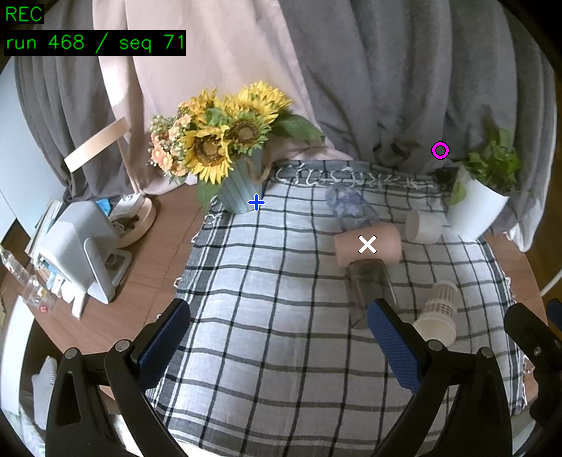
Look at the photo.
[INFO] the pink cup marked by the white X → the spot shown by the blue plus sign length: 26.9 cm
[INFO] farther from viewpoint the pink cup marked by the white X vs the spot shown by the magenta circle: the spot shown by the magenta circle
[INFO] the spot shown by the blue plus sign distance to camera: 48.5 cm
